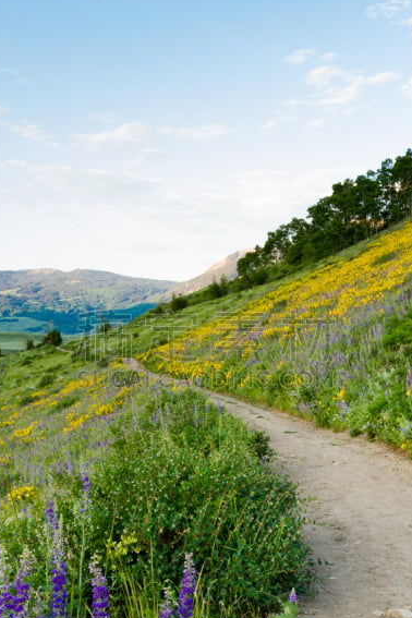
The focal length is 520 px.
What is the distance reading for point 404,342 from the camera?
12.5 metres

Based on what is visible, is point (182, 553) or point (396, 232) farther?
point (396, 232)

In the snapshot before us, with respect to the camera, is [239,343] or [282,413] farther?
[239,343]

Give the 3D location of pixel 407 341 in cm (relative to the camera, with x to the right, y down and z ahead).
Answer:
(484, 81, 1251)

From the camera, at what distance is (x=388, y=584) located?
479cm

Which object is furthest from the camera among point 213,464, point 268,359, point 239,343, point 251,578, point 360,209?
point 360,209

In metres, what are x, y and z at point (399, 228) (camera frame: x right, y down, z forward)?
(18.86, -7.74, 51.64)

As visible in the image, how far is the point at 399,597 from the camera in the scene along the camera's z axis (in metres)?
4.52

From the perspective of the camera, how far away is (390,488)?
7.54 meters

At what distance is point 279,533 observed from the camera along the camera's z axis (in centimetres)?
469

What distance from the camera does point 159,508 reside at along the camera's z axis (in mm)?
4854

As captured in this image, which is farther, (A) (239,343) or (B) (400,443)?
(A) (239,343)

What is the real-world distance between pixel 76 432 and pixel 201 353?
1262cm

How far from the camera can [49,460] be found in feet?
39.3

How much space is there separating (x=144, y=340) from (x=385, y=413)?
38402 millimetres

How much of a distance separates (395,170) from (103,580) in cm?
7832

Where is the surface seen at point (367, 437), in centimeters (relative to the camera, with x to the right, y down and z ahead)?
(329, 263, 1040)

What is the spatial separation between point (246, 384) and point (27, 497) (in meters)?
10.9

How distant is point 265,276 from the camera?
76.4 m

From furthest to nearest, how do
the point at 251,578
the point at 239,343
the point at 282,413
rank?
the point at 239,343, the point at 282,413, the point at 251,578

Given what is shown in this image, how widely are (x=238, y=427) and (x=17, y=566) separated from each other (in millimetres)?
5507

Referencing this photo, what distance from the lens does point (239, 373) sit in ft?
63.3

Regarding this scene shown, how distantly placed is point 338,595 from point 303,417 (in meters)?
8.77
